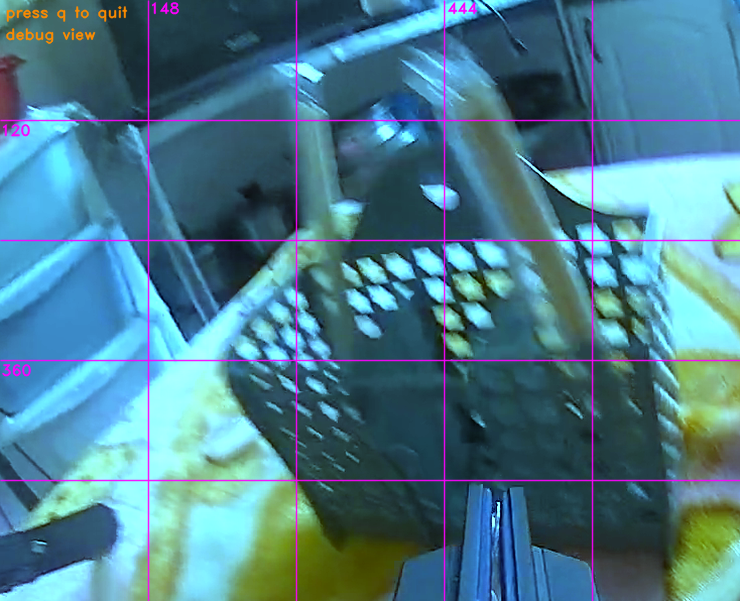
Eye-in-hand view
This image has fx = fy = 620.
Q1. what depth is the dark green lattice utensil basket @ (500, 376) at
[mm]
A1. Measured from the camera, the dark green lattice utensil basket @ (500, 376) is 199 millimeters away.

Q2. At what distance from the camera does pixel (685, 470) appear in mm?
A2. The range from the camera to pixel (685, 470) is 245 millimeters.

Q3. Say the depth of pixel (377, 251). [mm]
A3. The distance from the camera to pixel (377, 251) is 283 millimeters.

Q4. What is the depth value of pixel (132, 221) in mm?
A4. The range from the camera to pixel (132, 221) is 1212 millimeters.

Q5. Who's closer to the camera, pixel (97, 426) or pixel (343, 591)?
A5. Out of pixel (97, 426) and pixel (343, 591), closest to the camera is pixel (343, 591).

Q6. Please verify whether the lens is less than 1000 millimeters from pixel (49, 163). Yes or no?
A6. yes

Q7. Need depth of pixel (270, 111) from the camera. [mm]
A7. Pixel (270, 111) is at a depth of 1381 millimeters.

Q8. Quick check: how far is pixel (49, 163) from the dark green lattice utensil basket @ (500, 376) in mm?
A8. distance from pixel (49, 163) to the dark green lattice utensil basket @ (500, 376) is roughly 789 millimeters

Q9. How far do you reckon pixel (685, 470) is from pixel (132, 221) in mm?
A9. Measured point to point, pixel (685, 470) and pixel (132, 221) are 1183 millimeters apart.

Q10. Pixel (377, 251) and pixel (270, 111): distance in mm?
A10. In the real scene, pixel (377, 251) and pixel (270, 111) are separated by 1199 millimeters, point to point.

